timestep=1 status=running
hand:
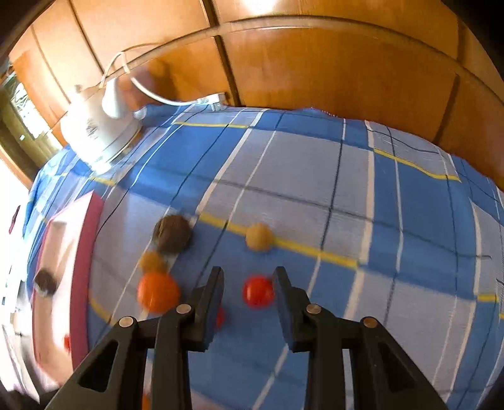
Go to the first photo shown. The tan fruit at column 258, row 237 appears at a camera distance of 6.4 in.
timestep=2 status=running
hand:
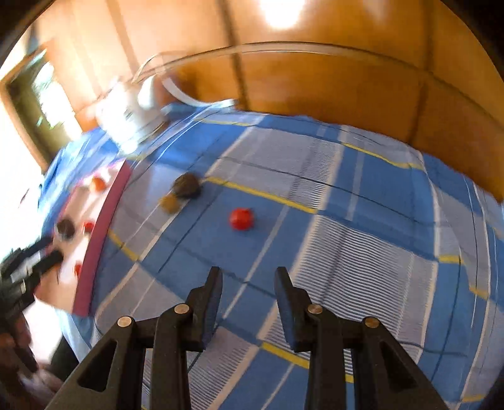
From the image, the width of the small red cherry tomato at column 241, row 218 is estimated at 1.1 in.
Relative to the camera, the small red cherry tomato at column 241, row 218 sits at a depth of 8.3 in.
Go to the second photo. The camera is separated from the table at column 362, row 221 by 7.9 in.
